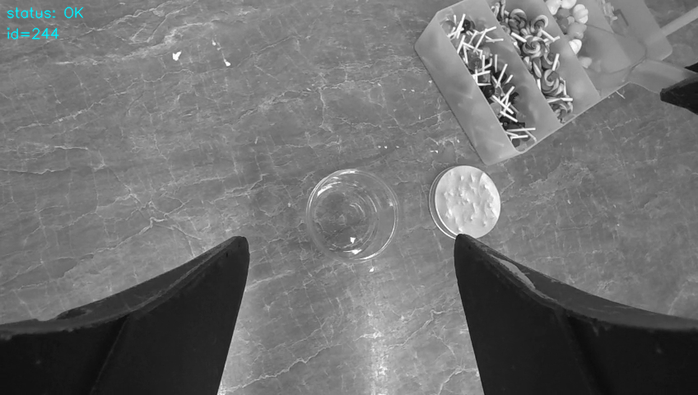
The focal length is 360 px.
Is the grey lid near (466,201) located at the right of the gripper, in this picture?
yes

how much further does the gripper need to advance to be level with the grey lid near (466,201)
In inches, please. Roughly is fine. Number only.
6

